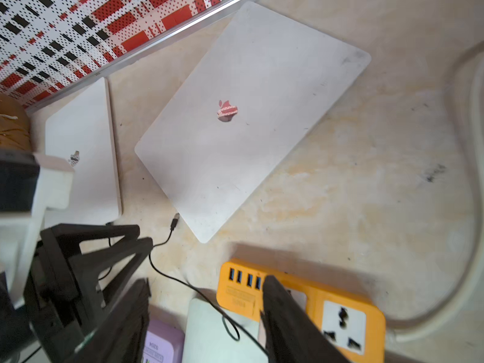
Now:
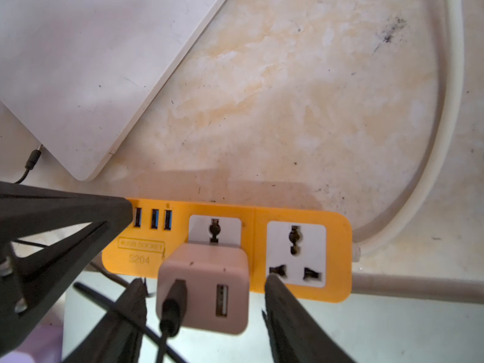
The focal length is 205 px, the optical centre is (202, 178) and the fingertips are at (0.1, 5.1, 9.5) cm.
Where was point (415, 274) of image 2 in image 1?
out of view
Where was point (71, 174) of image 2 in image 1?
[197, 237]
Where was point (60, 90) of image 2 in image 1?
[194, 185]
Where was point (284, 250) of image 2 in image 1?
[334, 321]
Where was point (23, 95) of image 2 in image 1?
[172, 185]
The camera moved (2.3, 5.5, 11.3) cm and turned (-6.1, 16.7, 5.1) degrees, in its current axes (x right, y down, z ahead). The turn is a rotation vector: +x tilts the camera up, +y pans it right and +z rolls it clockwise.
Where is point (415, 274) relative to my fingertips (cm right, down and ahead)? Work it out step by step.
In image 1: out of view, so can't triangulate
Depth by eye: about 13.8 cm
Right of the camera: about 14.4 cm
Down from the camera: about 6.1 cm
Offset = (right, down, depth) - fingertips = (14.4, 6.1, 13.8) - (0.1, 5.1, 9.5) = (14.3, 1.0, 4.3) cm
If I closed now, would that point be between the fingertips? no
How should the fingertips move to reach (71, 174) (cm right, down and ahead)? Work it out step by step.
In image 1: (197, 237)
Lens distortion: small
Corrected for the turn = (197, 237) rotated by (6.1, -16.7, -5.1) degrees = (141, 219)
Shift in x = 141 - 71 = 70 px
Pixels from centre = 141 - 202 = -61 px
Depth = (focal length * move right - pixels from centre * move ahead) / shift = (205 * 2.3 - (-61) * 11.3) / 70 = (471.5 - (-689.3)) / 70 = 1160.8 / 70 = 16.6 cm
Right of the camera = (x - centre x) * depth / focal length = (71 - 202) * 16.6 / 205 = -10.6 cm
Down from the camera = (y - centre y) * depth / focal length = (174 - 178) * 16.6 / 205 = -0.3 cm
Offset = (right, down, depth) - fingertips = (-10.6, -0.3, 16.6) - (0.1, 5.1, 9.5) = (-10.7, -5.4, 7.1) cm
If I closed now, would that point be between the fingertips? no
